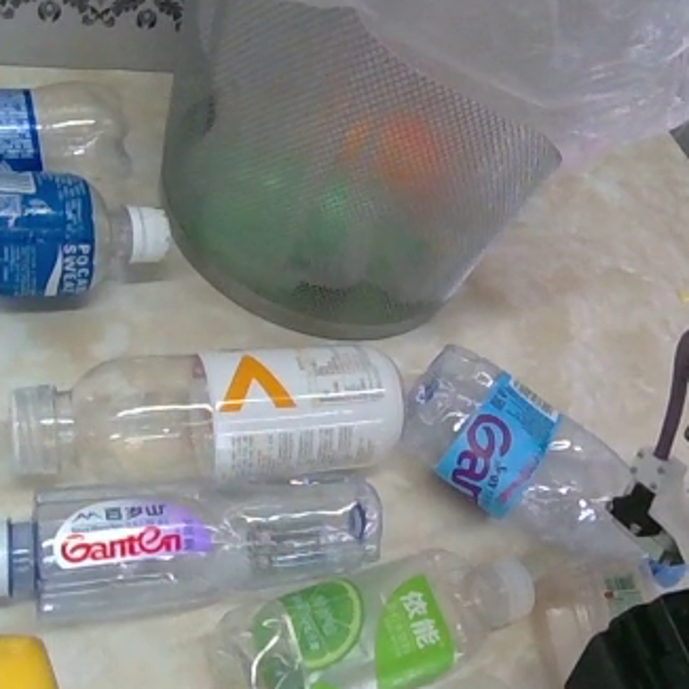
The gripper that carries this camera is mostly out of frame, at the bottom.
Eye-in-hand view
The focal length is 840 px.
- How far past the fingertips, in the pointing direction, is the bottle @ [100, 552]? Use inches.
- Close to 8.1 in.
- Which way is the bottle @ [100, 552] from the fingertips, left or right, and how far? Use inches.
- 6.0 in to the left or so.
